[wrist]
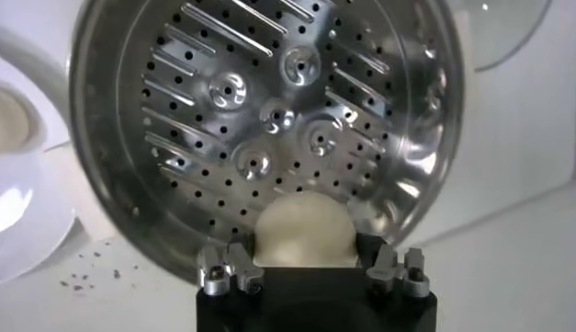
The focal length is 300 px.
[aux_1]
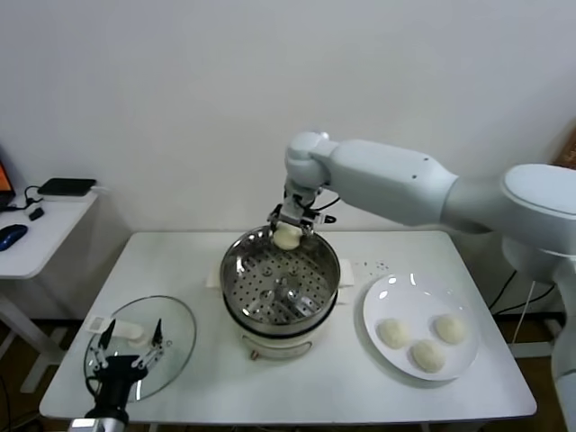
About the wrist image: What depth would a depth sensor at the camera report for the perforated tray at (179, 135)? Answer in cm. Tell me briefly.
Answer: Around 28.0 cm.
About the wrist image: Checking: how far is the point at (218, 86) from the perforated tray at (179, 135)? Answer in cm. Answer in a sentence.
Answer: It comes to 5.9 cm.
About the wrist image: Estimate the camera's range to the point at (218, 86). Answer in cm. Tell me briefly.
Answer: Approximately 27.5 cm.
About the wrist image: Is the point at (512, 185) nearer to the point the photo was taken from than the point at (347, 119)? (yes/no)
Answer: No
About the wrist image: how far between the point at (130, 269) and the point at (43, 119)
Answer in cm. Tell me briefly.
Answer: Roughly 23.8 cm.
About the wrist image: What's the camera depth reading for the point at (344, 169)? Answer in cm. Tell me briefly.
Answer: Roughly 31.5 cm from the viewpoint.
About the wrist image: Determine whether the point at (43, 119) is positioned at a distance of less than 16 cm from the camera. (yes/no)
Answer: No
